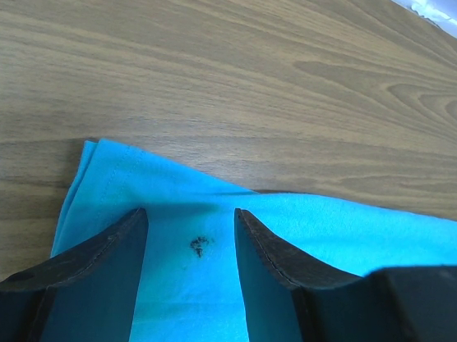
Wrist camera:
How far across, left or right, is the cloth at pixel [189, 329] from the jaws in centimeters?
Left: 0.1 centimeters.
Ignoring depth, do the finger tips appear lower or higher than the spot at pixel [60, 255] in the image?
Higher.
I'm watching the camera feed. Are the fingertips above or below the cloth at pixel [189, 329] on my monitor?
Above.
